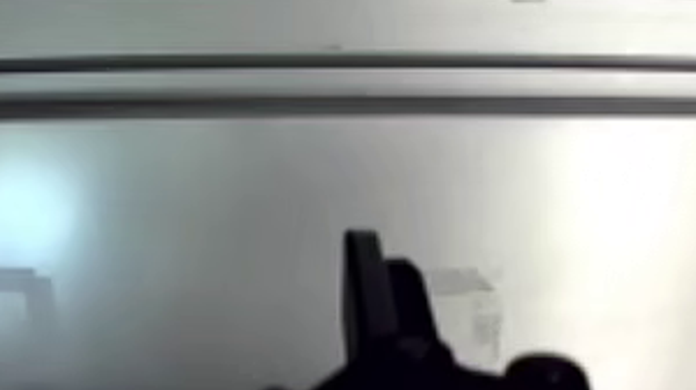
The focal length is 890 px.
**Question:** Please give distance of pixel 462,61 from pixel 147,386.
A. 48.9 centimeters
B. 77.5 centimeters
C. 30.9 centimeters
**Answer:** C

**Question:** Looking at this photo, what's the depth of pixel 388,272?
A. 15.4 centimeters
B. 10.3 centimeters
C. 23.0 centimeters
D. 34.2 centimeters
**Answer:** A

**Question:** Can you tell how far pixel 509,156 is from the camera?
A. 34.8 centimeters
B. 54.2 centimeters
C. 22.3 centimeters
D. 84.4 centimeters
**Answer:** B

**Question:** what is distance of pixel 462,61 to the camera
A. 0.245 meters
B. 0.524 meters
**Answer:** B

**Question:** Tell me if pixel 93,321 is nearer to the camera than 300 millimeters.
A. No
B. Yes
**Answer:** A

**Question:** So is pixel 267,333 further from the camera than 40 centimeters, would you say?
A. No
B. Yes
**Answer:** B

